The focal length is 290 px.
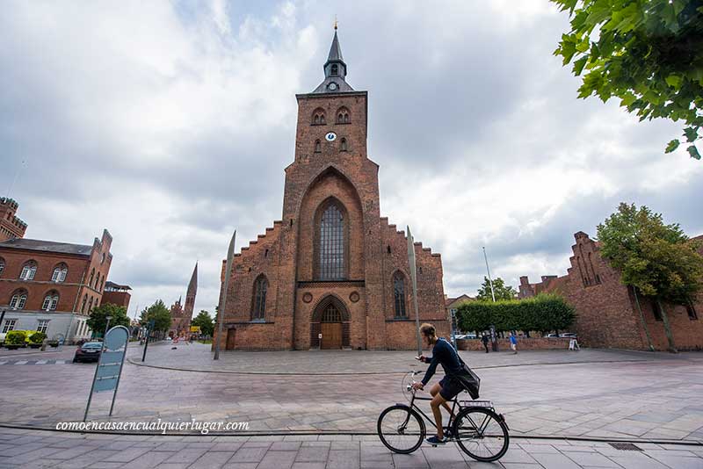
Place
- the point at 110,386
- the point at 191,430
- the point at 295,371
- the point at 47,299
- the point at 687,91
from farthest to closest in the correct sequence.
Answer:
the point at 47,299
the point at 295,371
the point at 110,386
the point at 191,430
the point at 687,91

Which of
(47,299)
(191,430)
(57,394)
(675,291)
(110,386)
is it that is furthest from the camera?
(47,299)

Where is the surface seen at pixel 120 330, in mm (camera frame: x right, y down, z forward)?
(-4931, 2057, 6168)

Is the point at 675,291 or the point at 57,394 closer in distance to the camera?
the point at 57,394

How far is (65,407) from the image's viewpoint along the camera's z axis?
6320 millimetres

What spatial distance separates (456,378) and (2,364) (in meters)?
22.6

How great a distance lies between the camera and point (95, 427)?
16.4ft

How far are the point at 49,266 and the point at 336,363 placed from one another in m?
45.7

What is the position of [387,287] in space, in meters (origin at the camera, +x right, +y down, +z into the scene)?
(3.02, 4.52, 24.52)

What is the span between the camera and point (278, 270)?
24.9m

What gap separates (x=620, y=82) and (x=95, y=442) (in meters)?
8.56

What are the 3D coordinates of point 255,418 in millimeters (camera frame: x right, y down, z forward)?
(-1834, 3510, 5500)

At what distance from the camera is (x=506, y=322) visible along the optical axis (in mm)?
26844

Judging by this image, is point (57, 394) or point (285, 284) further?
point (285, 284)

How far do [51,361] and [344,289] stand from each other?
1878cm

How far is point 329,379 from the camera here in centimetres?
1036

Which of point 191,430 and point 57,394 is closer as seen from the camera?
point 191,430

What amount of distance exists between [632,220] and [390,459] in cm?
2835

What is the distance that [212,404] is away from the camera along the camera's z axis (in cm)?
657

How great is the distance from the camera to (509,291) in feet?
138

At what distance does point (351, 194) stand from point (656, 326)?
2610cm

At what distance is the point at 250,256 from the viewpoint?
25859 mm

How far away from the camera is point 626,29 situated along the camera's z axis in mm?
2799
